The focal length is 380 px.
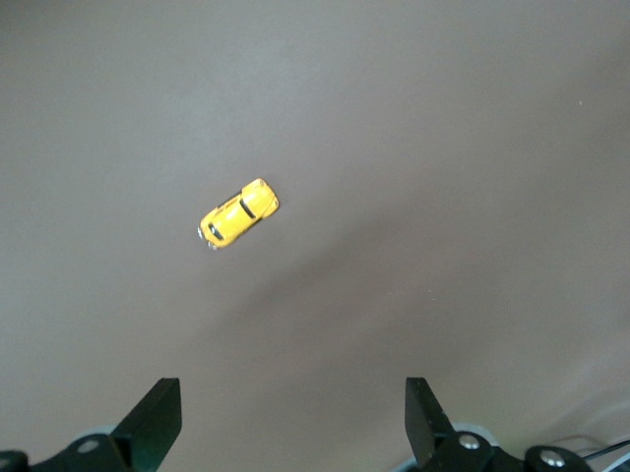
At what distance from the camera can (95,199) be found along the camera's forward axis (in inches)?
18.91

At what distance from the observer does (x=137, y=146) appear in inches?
18.65

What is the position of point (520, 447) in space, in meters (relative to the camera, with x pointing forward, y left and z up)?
(0.647, -0.346, -0.356)

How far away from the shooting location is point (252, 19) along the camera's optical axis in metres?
0.460

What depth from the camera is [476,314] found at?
58.2 centimetres

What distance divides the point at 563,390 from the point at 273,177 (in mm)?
593

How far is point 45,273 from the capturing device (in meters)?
0.491

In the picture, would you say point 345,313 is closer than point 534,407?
Yes

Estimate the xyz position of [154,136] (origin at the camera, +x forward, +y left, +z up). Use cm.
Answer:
(47.4, 20.5, 13.0)

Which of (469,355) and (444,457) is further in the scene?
(469,355)

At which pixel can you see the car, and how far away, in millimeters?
[238, 213], 478 millimeters

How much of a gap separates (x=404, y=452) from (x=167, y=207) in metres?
0.529

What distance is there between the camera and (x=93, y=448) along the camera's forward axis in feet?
0.337

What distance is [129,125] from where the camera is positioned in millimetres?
467

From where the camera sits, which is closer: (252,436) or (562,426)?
(252,436)

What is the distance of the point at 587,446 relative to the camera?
665mm

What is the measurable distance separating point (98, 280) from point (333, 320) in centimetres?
32.3

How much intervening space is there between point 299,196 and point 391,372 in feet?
0.999
